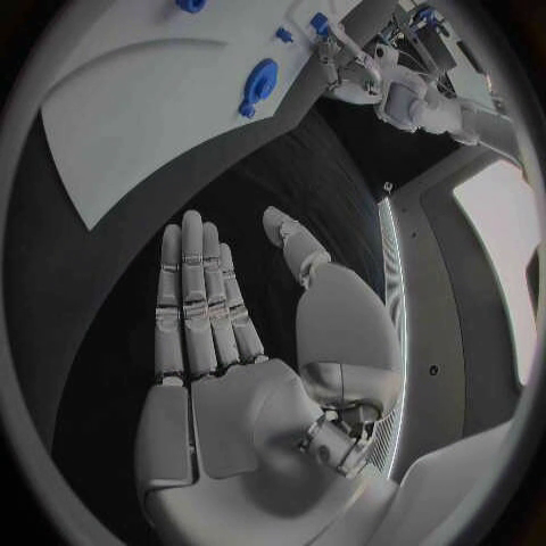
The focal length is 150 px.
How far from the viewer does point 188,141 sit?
0.146 meters

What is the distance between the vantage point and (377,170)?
2.105 m

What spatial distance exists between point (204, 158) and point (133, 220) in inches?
5.53

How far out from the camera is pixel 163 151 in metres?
0.122

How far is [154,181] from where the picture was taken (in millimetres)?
149

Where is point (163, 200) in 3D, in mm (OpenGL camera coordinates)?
(-162, 89, -194)

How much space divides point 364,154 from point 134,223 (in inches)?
119.97

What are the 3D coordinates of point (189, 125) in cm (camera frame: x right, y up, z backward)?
(-8.8, 13.1, -12.8)

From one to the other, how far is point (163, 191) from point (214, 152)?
0.370ft

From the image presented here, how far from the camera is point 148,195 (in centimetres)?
15.4

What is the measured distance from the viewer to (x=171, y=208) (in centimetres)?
23.2

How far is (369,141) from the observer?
1853 millimetres

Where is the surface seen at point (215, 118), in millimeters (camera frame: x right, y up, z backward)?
(-70, 162, -157)

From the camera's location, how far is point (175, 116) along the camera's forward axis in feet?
0.336

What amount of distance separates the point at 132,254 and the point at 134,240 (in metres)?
0.027

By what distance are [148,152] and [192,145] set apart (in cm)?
7.0

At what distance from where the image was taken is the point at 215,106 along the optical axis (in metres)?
0.138
